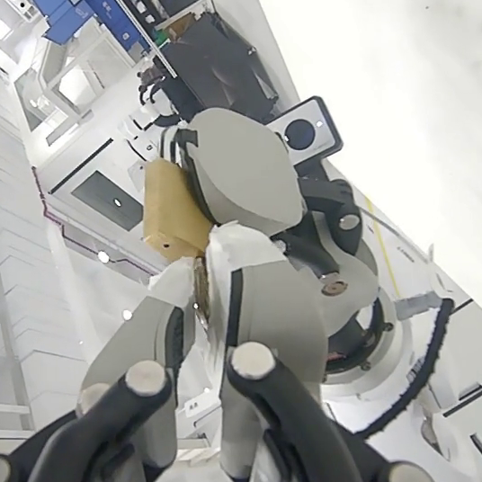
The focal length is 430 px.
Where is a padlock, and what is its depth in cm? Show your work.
Position in the image: (170, 210)
Edge pixels: (144, 209), (203, 211)
Span in pixels = √((203 - 144)² + (211 - 209)²) = 59 px
Physical span ≈ 2.1 cm
Distance from the camera = focal length × physical span / span in pixels = 430 × 2.1 / 59 = 15.3 cm
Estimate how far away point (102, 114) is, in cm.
506.2
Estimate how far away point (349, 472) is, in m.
0.067
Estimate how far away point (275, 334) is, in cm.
10.1
